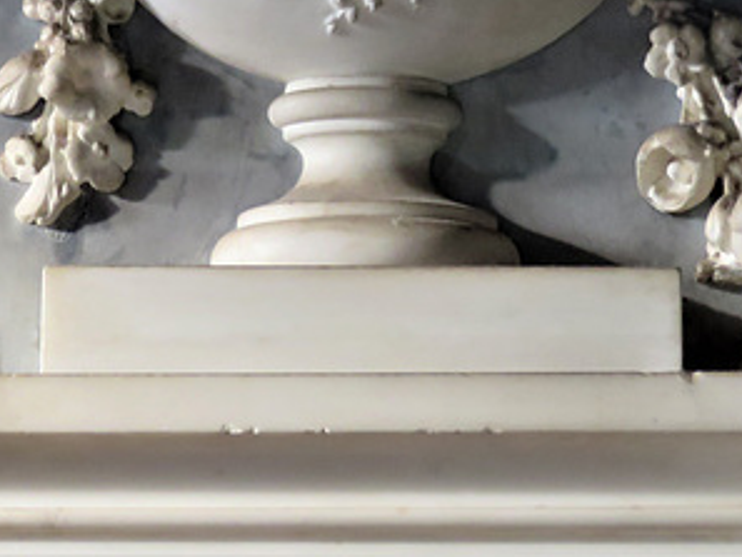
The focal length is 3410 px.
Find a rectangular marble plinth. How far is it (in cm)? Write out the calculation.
Position in the image: (358, 320)
Edges: (43, 320), (678, 320)
Span in pixels = 678 - 43 = 635 px
Physical span ≈ 38.1 cm
Distance from the camera = focal length · physical span / span in pixels = 3410 · 38.1 / 635 = 204.6 cm
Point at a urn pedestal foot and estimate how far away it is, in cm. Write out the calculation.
Position in the image: (366, 183)
Edges: (238, 218), (490, 213)
Span in pixels = √((490 - 238)² + (218 - 213)²) = 252 px
Physical span ≈ 15.8 cm
Distance from the camera = focal length · physical span / span in pixels = 3410 · 15.8 / 252 = 213.8 cm
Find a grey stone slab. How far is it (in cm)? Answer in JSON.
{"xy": [216, 111], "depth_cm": 220.6}
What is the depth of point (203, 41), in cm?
216.7
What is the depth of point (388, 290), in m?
2.048
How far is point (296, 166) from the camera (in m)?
2.196
